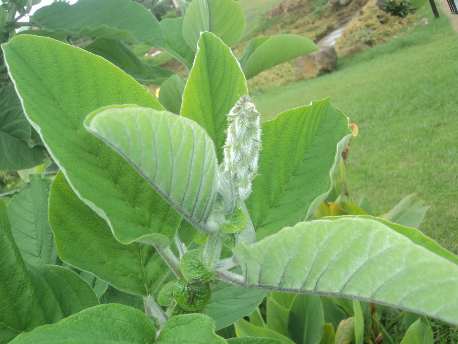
What is the longest measurement of the rock at (316, 63)?
38.0 centimeters
Tell me if the large green leaf at (75, 148) is wider than 20 centimeters.
no
hmm, the large green leaf at (75, 148) or the white flower spike at (242, 146), which one is actually larger
the large green leaf
need width of the white flower spike at (242, 146)
3.0 centimeters
Is the large green leaf at (75, 148) nearer to the camera than the rock at (316, 63), or the other way round?
the large green leaf
